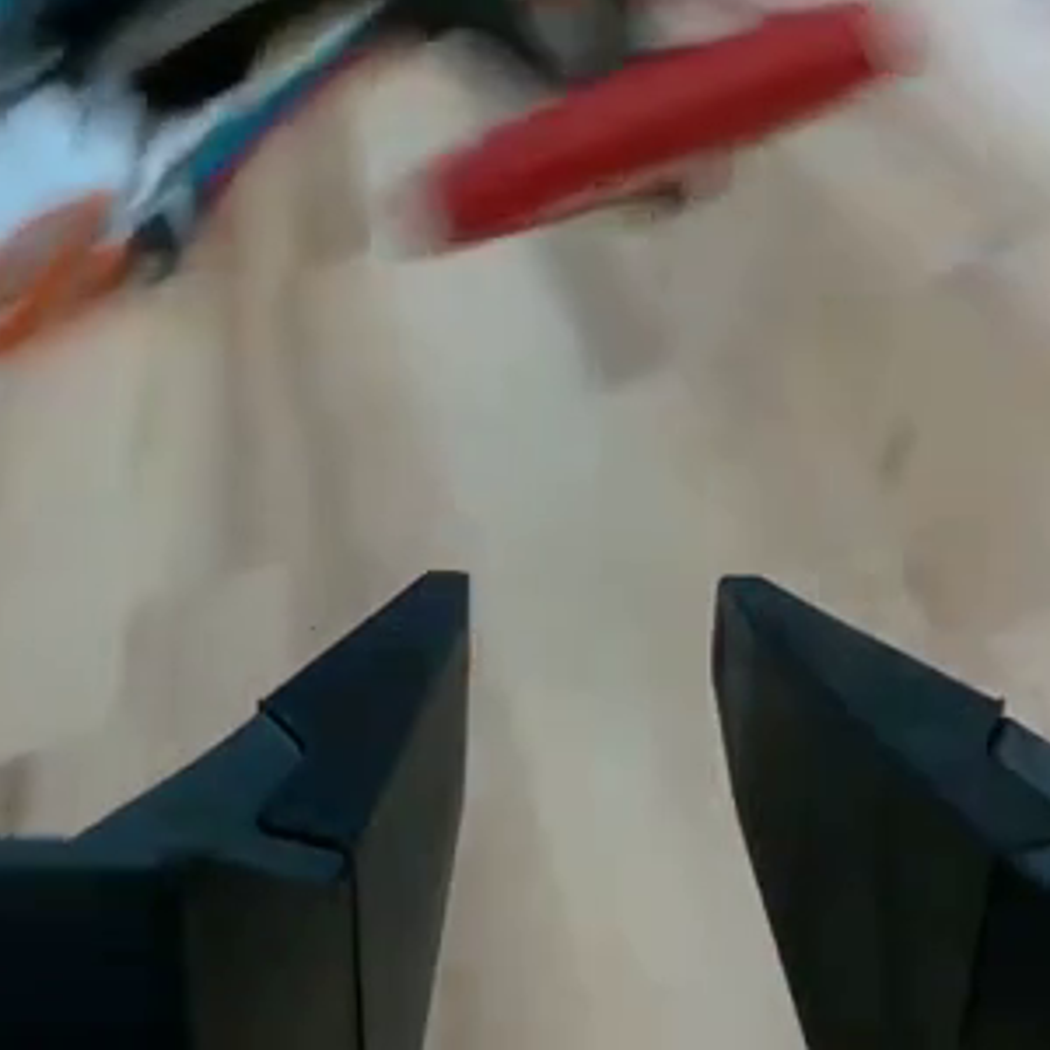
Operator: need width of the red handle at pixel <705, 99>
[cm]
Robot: 1.7 cm
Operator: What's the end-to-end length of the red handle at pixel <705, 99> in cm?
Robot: 7.3 cm
